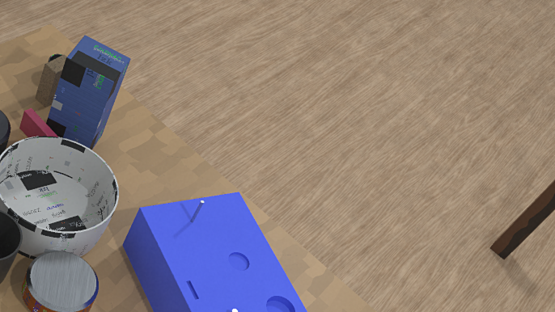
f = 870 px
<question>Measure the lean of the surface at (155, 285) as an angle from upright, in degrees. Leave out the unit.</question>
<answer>0</answer>
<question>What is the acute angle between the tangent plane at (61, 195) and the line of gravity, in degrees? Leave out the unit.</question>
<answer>90</answer>
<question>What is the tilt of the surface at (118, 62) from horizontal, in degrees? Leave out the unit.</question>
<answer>0</answer>
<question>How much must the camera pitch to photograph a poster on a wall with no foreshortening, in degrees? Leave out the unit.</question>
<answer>40</answer>
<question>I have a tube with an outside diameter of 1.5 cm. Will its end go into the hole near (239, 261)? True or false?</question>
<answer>true</answer>
